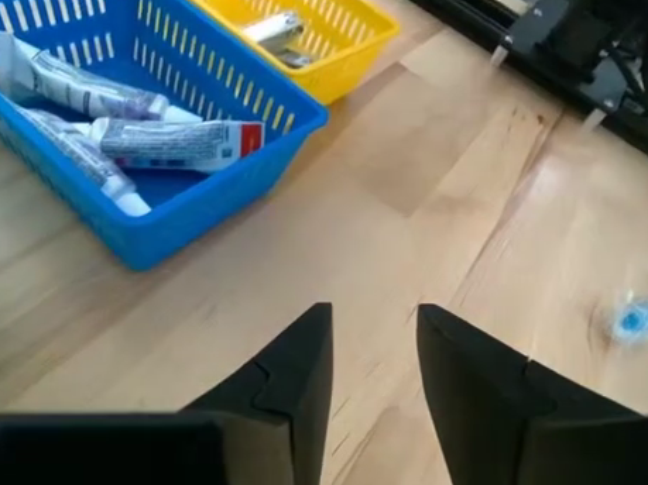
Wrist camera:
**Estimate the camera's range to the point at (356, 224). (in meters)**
About 0.262 meters.

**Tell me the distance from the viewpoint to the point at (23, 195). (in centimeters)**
It's 21.2 centimeters away.

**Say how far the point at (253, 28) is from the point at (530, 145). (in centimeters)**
That's roughly 23.3 centimeters.

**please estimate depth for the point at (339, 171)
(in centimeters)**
Its depth is about 28.4 centimeters.

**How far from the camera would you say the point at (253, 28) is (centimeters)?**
Somewhere near 30.3 centimeters.

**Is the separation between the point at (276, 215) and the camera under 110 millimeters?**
No.

